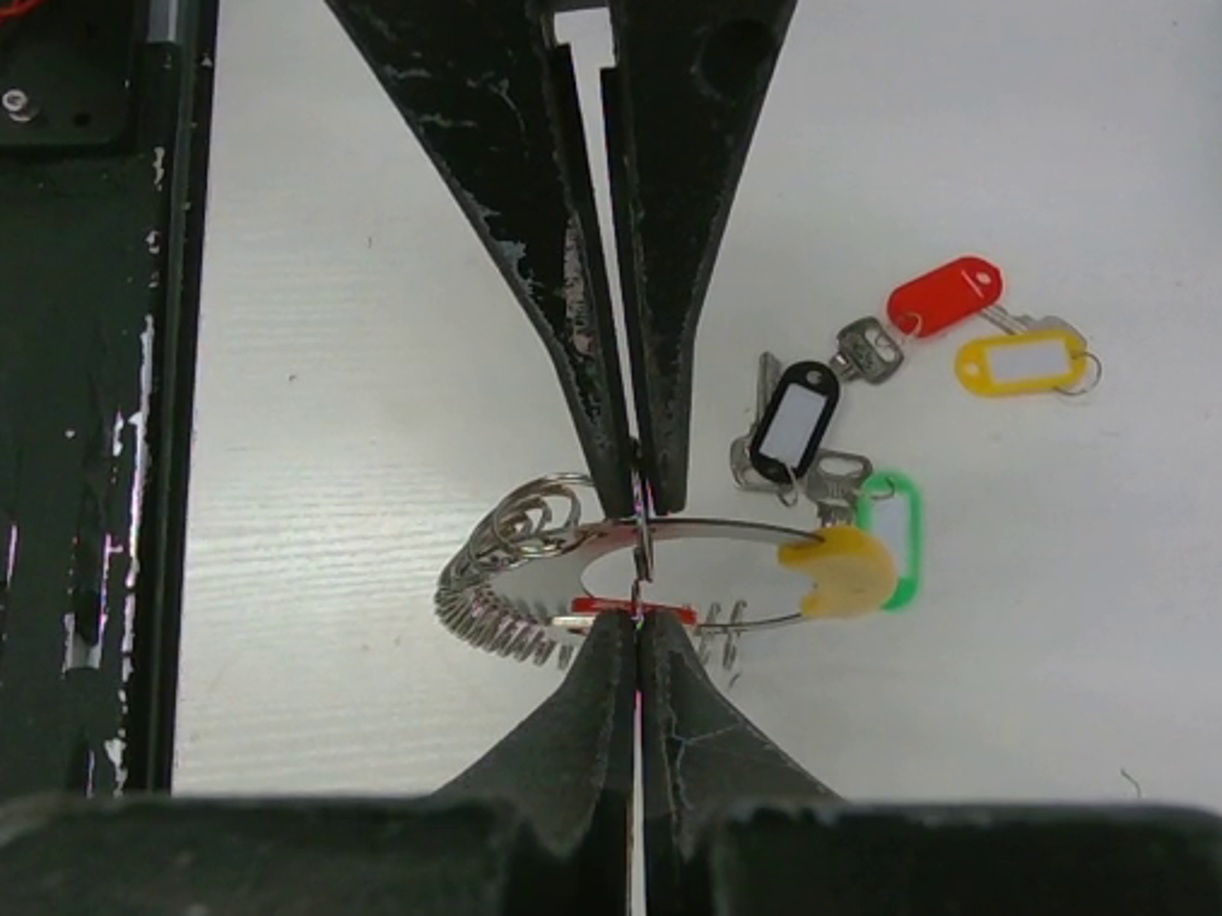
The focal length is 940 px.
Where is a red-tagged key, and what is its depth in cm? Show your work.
Pixel: (960, 288)
Edge pixels: (931, 270), (958, 321)
Size in the image = sqrt((958 - 931)**2 + (321 - 270)**2) = 58 px
Actual size ~ 2.2 cm
Distance from the camera = focal length * actual size / size in the image = 940 * 2.2 / 58 = 35.7 cm
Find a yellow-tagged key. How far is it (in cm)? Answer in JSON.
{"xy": [1047, 360], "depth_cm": 34.6}
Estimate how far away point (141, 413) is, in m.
0.32
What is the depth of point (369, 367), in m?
0.33
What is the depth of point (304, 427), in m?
0.32
